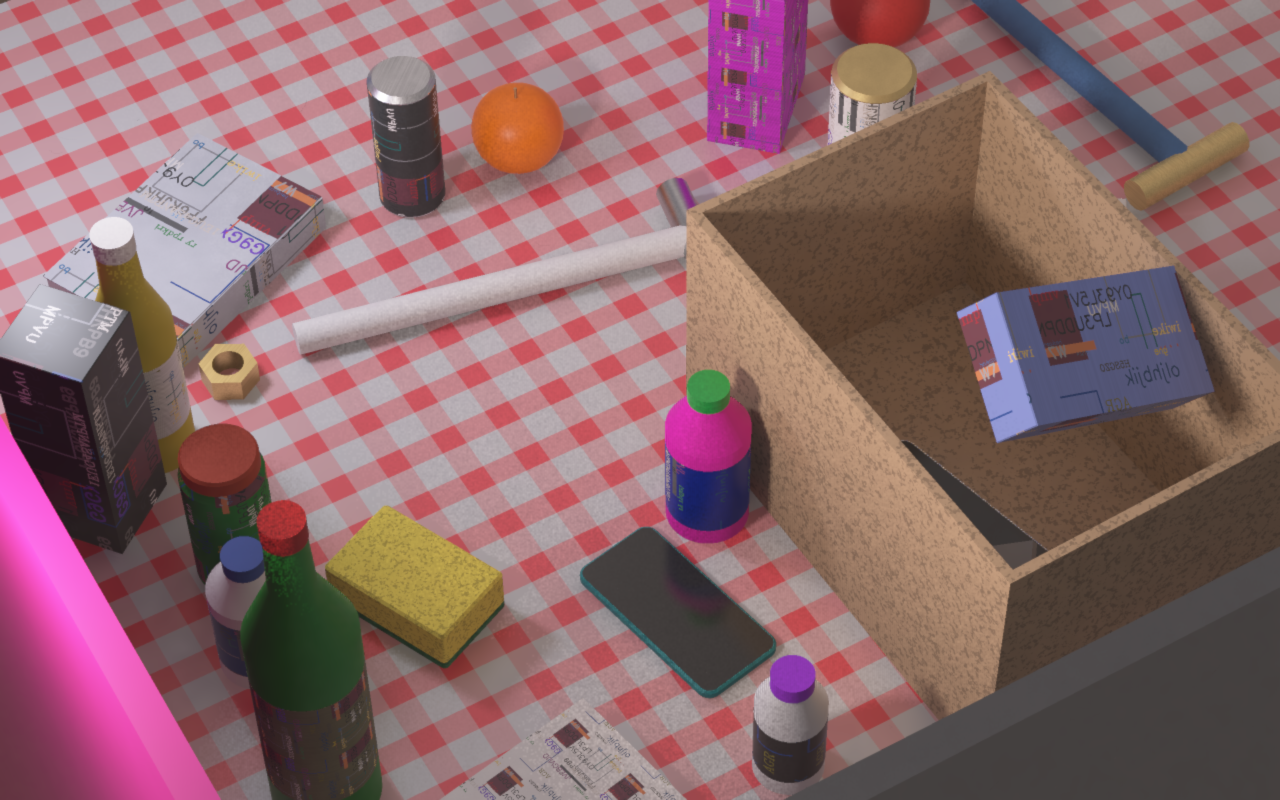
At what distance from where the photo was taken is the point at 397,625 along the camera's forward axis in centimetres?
210.0

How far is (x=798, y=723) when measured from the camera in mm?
1972

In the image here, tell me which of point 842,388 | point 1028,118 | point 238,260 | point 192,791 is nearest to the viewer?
point 192,791

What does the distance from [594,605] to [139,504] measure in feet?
1.12

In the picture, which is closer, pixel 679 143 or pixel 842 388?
pixel 842 388

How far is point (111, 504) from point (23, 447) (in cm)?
7.4

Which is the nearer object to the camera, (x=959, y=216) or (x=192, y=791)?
(x=192, y=791)

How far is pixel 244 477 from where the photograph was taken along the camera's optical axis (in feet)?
6.72

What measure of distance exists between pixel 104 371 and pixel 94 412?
0.03 m

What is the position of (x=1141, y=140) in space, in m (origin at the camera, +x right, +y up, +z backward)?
(0.404, 0.209, -2.404)

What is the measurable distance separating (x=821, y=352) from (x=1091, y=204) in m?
0.25

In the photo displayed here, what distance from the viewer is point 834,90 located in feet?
7.58

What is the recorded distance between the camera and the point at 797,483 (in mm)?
2114

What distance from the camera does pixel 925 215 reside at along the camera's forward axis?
223.2 cm

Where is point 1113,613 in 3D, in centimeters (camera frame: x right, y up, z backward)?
(31.4, -14.2, -198.2)

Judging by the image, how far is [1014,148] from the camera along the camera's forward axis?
2166 millimetres

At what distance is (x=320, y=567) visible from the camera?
2159 mm

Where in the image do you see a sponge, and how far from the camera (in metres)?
[417, 586], 2.099 metres
